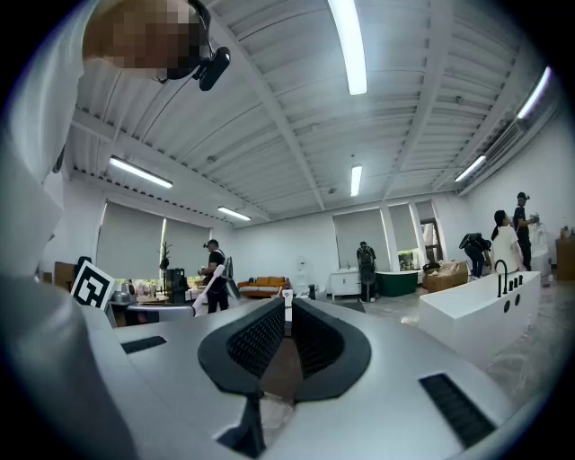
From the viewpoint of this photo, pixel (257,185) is 2.9 m away.
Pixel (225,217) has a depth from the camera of 4.8 m.
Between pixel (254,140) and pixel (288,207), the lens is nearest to pixel (254,140).
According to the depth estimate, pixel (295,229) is 4.6 m from the camera.
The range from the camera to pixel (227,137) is 1.6 m.
